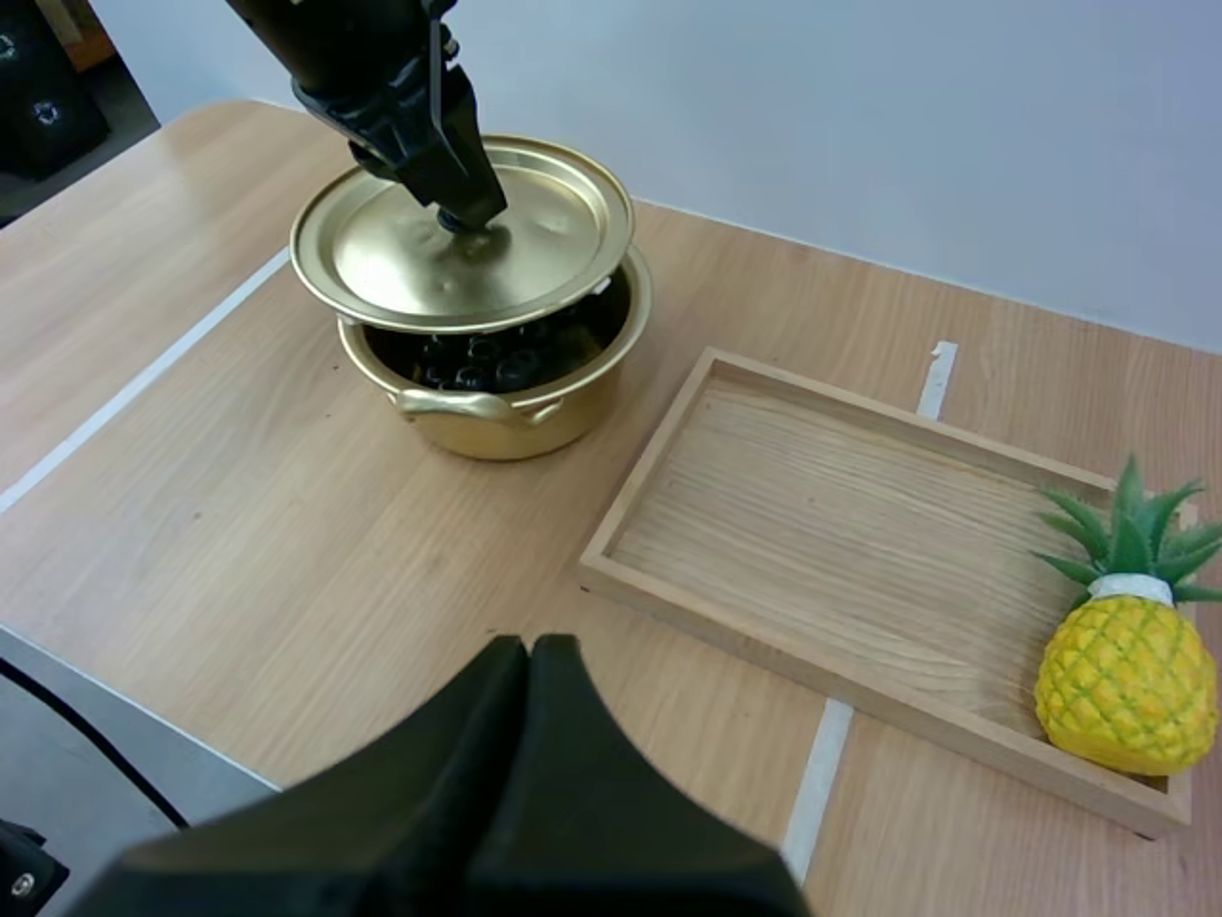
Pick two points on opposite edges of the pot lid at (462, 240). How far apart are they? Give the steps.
Physical span: about 16.6 cm
Endpoints: (301, 280), (629, 199)
Apparent span = sqrt((629 - 301)^2 + (280 - 199)^2) = 338 px
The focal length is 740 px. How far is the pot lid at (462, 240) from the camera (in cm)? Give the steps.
Depth = focal length * physical span / apparent span = 740 * 16.6 / 338 = 36.3 cm
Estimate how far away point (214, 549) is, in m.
0.384
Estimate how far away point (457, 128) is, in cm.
30.5
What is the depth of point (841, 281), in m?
0.500
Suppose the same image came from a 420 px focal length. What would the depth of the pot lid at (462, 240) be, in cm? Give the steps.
Depth = focal length * physical span / apparent span = 420 * 16.6 / 338 = 20.6 cm
